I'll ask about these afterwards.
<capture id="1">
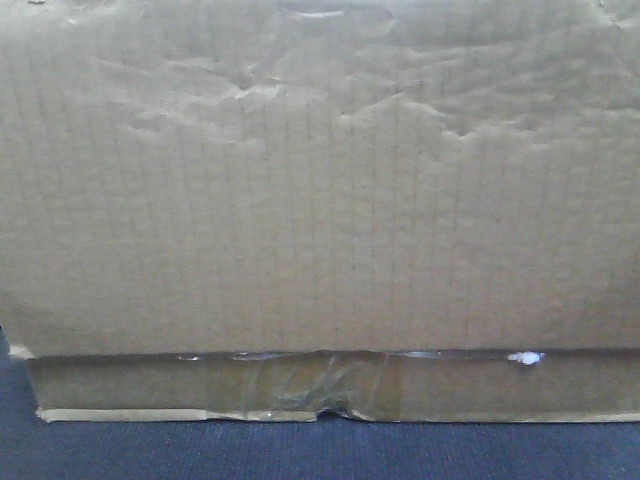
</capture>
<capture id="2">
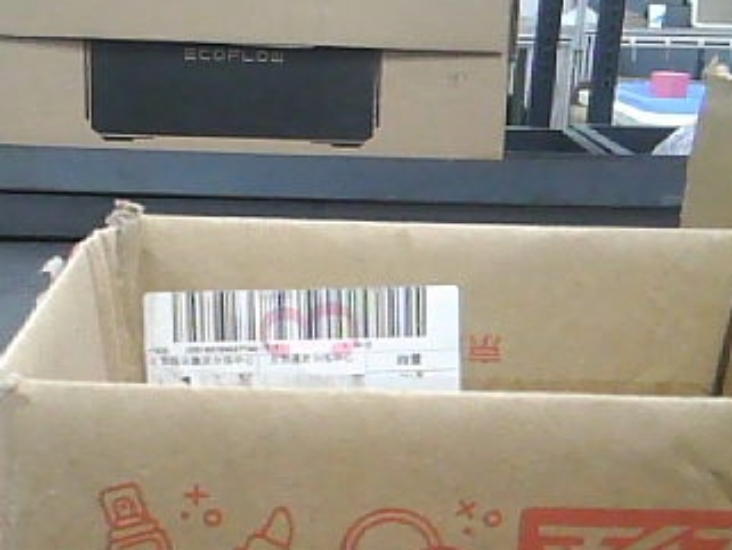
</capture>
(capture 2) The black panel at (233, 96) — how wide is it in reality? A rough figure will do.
About 3 in.
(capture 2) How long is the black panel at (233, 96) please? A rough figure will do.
About 9 in.
